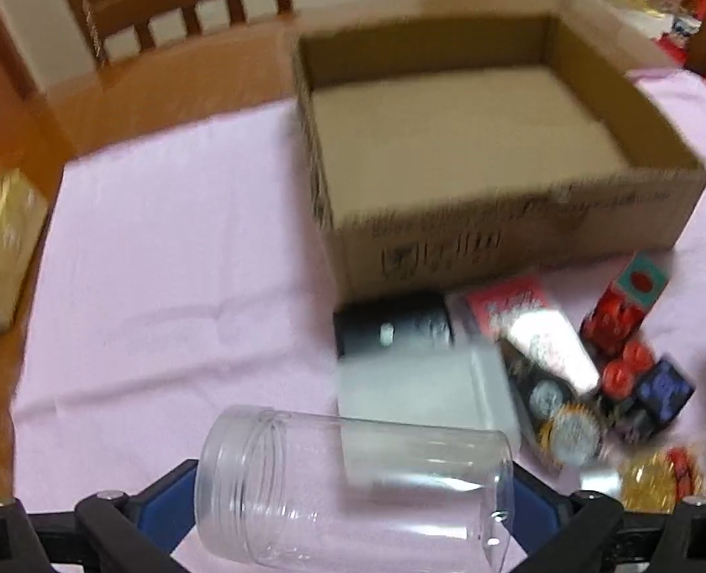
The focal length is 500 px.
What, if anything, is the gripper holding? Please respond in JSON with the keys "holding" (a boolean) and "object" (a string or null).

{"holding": true, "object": "clear plastic jar"}

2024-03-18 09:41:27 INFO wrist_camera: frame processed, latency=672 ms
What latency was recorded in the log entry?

The recorded latency was 672 ms.

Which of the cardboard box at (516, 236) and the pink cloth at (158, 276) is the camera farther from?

The pink cloth

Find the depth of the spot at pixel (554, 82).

About 17 in

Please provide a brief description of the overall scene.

The photo shows a wooden table partly covered by a pale pink cloth, with an open cardboard box towards the back. Several small items are gathered in front of the box, and a gripper holds a clear container in the foreground. Part of a wooden chair is visible behind the table.

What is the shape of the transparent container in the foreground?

The transparent container is cylindrical.

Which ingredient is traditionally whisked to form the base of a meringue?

Egg whites

